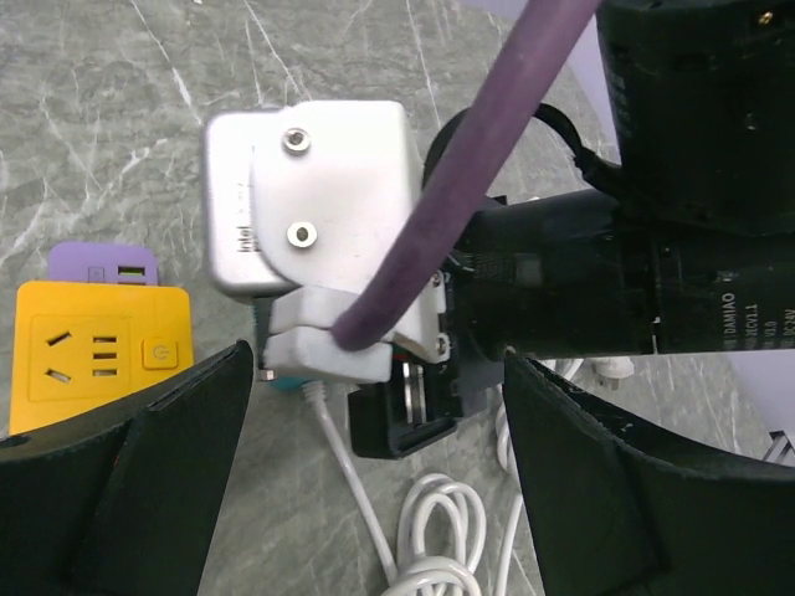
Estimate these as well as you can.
Should a planner that only sees the right half of the picture be able to grasp the purple power strip?
no
Would the left arm have the shorter reach to the purple power strip, if arms stood at the photo's left and right edges?
yes
